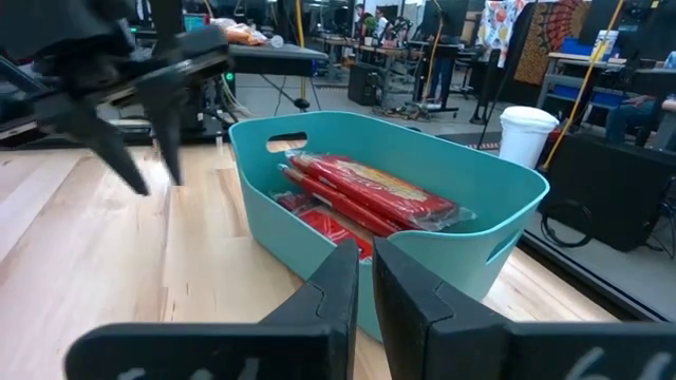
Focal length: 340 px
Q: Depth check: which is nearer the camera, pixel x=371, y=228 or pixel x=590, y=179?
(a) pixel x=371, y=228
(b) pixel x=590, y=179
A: a
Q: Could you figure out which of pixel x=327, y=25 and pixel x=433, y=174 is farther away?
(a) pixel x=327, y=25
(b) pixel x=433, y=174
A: a
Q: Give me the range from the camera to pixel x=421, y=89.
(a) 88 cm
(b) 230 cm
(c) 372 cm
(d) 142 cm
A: c
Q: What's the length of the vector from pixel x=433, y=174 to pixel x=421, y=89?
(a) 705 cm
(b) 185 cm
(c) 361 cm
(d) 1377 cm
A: c
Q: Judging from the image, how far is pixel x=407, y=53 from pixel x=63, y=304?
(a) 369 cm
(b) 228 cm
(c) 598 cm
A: a
